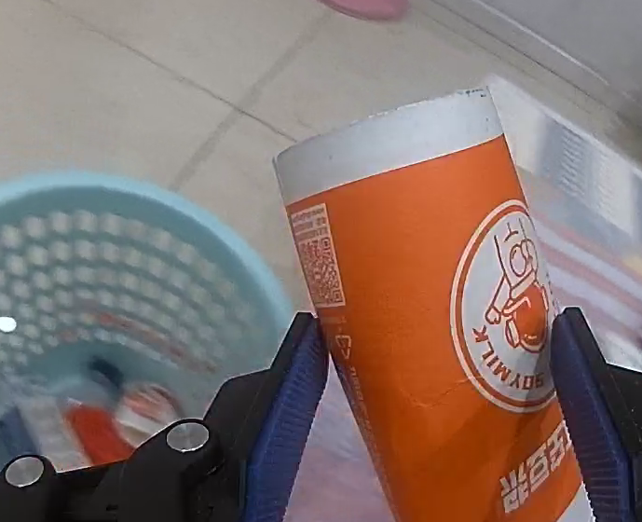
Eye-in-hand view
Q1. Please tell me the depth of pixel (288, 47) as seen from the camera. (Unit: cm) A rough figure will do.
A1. 116 cm.

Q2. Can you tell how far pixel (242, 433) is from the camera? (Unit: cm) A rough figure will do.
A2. The camera is 9 cm from pixel (242, 433).

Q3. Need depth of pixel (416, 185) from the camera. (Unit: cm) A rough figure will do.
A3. It's roughly 10 cm from the lens.

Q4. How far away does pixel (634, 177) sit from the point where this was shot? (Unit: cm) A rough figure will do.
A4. It's about 54 cm away.

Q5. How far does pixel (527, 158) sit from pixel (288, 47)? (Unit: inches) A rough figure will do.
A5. 32 in

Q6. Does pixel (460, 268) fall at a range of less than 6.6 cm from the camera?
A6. No

